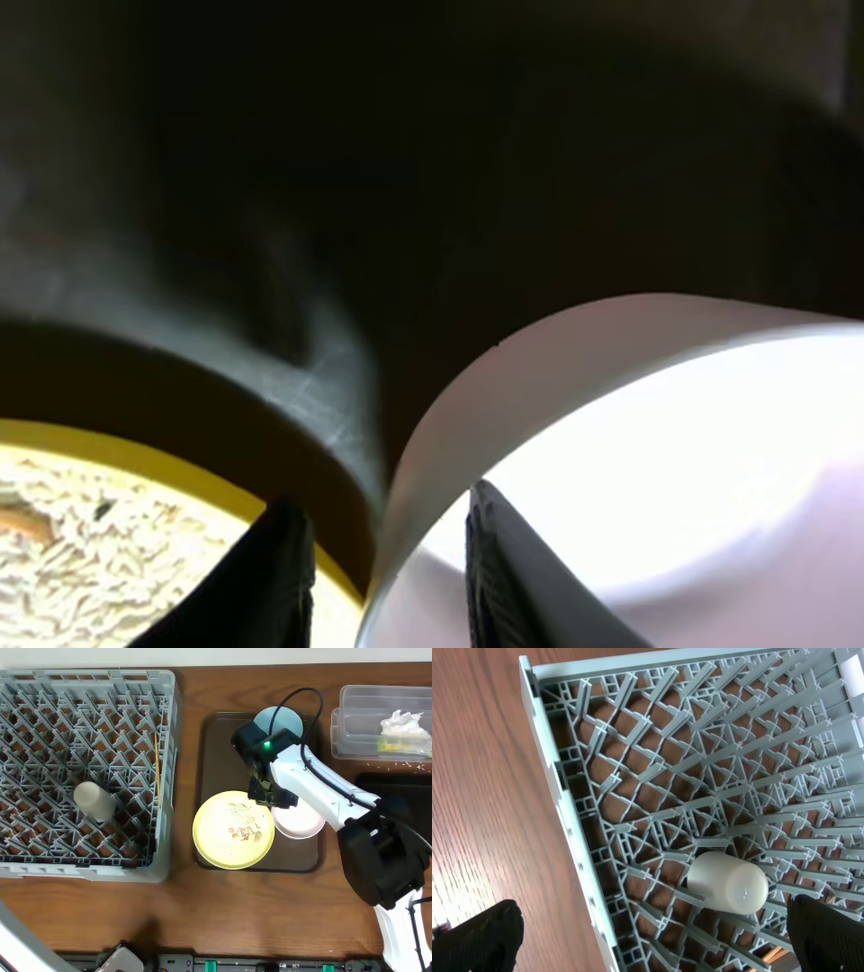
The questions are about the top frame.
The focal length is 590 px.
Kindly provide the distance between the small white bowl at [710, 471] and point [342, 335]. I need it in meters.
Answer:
approximately 0.09 m
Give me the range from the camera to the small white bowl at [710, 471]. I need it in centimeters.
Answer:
approximately 14 cm
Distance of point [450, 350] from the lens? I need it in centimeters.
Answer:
approximately 12 cm
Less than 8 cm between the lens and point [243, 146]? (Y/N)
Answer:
N
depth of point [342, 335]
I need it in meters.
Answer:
approximately 0.12 m
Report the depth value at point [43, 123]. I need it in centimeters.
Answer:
approximately 10 cm
